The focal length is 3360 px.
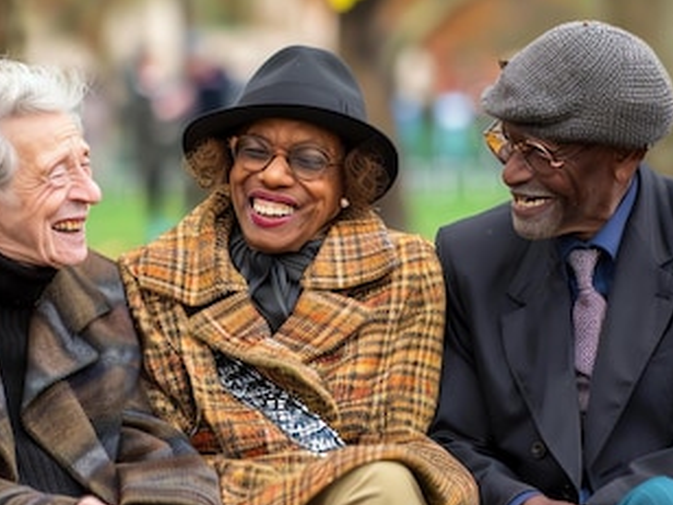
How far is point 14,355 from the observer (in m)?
8.08

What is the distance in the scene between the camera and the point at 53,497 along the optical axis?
759 cm

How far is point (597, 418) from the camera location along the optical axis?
317 inches

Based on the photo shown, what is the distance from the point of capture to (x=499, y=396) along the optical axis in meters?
8.22

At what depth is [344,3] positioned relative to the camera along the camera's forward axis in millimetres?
13178

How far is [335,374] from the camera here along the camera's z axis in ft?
27.6

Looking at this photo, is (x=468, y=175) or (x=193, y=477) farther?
(x=468, y=175)

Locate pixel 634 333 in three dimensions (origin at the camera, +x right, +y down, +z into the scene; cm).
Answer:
(72, 19, 811)

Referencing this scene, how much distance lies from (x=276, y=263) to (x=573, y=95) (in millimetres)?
1111

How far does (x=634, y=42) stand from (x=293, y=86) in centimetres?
91

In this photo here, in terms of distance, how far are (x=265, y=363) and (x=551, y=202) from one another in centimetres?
80

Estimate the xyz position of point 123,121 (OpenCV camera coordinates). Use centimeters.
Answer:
(-366, -225, 5753)

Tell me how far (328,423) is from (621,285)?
2.65ft

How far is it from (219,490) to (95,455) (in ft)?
1.06

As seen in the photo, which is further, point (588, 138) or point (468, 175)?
point (468, 175)

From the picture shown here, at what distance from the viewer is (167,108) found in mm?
50707

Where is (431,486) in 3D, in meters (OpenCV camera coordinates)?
(0.22, 0.54, 7.73)

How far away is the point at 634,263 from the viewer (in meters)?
8.22

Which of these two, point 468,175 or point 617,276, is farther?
point 468,175

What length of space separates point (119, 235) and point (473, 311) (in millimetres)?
25629

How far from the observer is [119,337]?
27.1 ft
